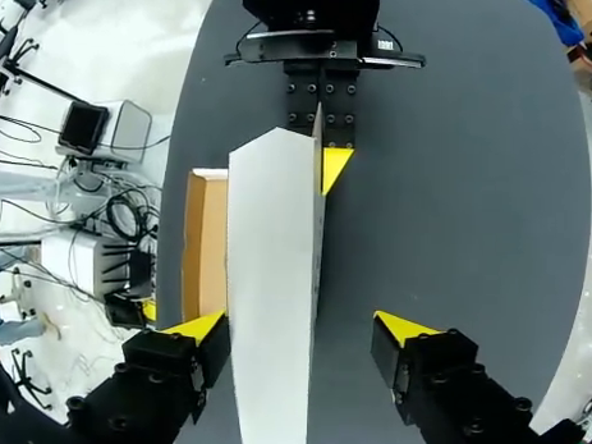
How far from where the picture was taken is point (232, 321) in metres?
0.112

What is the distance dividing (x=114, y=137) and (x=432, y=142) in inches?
39.53

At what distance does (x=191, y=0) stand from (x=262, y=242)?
5.793ft

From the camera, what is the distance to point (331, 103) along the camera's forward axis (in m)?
0.159

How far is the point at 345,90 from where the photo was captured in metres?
0.156

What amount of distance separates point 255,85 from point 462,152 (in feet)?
0.902

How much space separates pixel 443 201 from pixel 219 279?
0.283 m

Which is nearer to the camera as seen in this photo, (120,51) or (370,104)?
(370,104)

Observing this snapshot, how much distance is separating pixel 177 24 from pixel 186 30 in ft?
0.328

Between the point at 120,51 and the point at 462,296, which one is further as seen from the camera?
the point at 120,51

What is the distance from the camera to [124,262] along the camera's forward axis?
97.9 cm

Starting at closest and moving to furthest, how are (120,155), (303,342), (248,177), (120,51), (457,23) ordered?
(248,177) < (303,342) < (457,23) < (120,155) < (120,51)

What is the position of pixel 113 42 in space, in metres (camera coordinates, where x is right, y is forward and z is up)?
(-1.203, 1.157, 1.154)

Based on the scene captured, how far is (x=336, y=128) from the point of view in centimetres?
16.2

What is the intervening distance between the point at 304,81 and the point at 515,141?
33.0 centimetres

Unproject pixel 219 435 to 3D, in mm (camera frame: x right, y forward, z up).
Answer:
(-121, 315, -341)

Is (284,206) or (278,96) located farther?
(278,96)

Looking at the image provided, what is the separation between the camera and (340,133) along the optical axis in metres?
0.162

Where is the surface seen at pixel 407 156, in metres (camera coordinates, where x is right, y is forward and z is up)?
(0.131, 0.291, 0.076)

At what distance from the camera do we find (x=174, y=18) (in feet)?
3.639

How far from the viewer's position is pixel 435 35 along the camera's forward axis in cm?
28.2

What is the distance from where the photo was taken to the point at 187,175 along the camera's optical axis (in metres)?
0.311

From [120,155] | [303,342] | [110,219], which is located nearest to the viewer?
[303,342]
